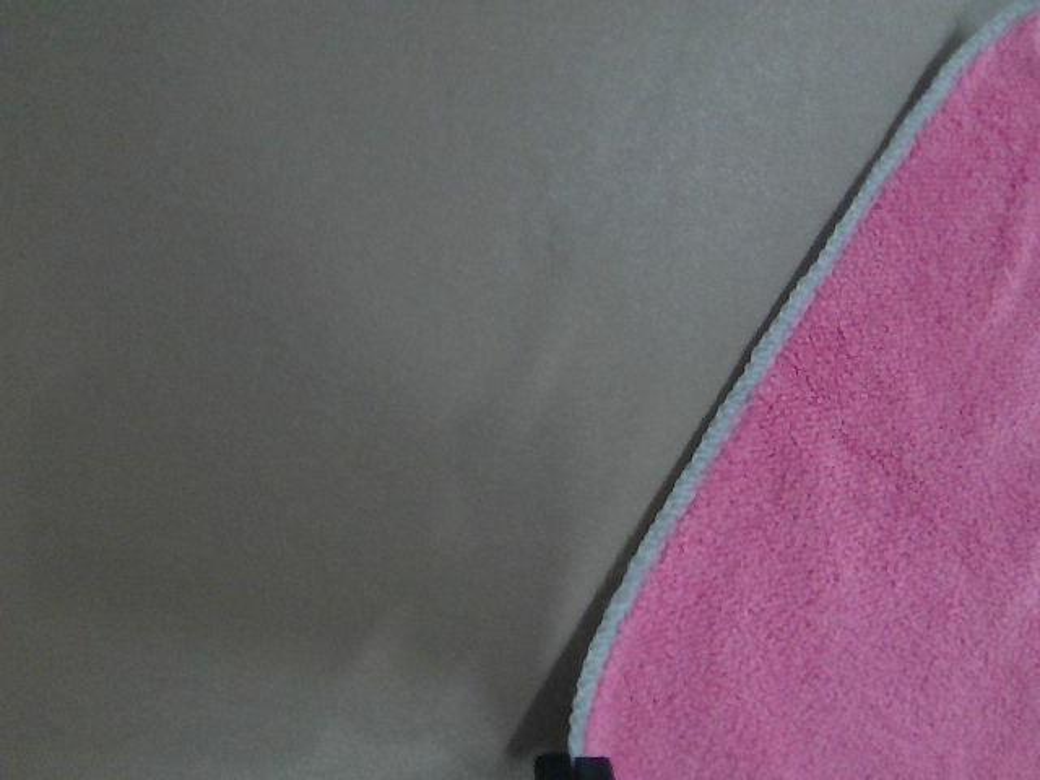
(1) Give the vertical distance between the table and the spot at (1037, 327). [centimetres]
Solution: 0.0
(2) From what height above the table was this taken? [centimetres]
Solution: 15.8
